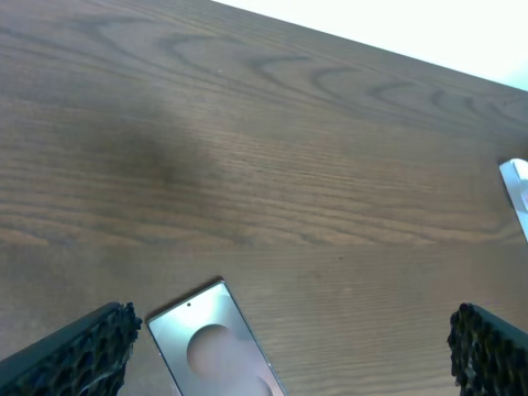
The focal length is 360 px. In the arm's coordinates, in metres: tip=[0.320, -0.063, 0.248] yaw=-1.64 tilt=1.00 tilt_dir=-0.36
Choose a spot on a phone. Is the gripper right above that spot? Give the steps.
Phone: at (217, 362)
Where the gripper would land: (167, 363)
Offset right in the picture: about 0.042 m
Offset up in the picture: about 0.003 m
Picture right, in the arm's axes = (cos(yaw), sin(yaw)) = (cos(-1.64), sin(-1.64)) = (-0.069, -0.998)
Picture up, in the arm's axes = (-sin(yaw), cos(yaw)) = (0.998, -0.069)
Move = offset right * picture right + offset up * picture up = 0.042 * (-0.069, -0.998) + 0.003 * (0.998, -0.069) = (0.000, -0.042) m
Target = tip + move = (0.320, -0.063) + (0.000, -0.042) = (0.320, -0.105) m
Distance to move = sqrt(0.000^2 + (-0.042)^2) = 0.042 m
Lined up (within 0.02 m)? 0.042 >= 0.02, so no
